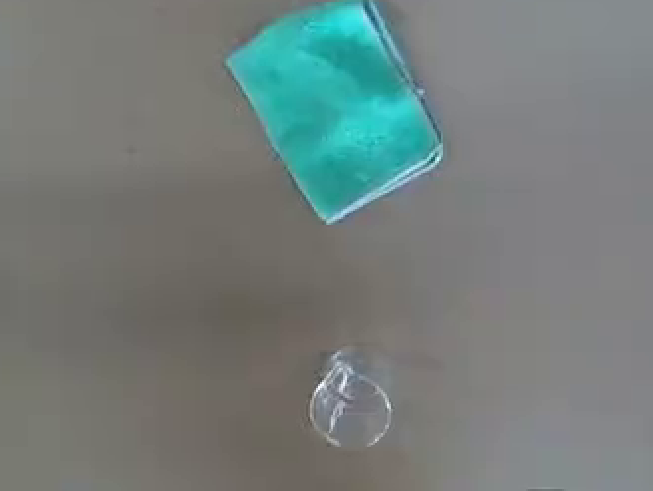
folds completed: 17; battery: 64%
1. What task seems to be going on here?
It isn't clear from this one view, but it may be about handling a cloth and a clear item on a surface.
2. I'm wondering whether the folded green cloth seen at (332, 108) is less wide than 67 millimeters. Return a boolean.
False
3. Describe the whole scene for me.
A folded teal-green cloth with pale edges lies at the top of the view on a plain grey-brown surface. Below it is a small, clear, rounded object that looks like glass or plastic. The rest of the surface is mostly bare, and the picture is a bit blurry.
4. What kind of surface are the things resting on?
They are on a plain, smooth-looking grey-brown surface.
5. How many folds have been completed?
17 folds have been completed.
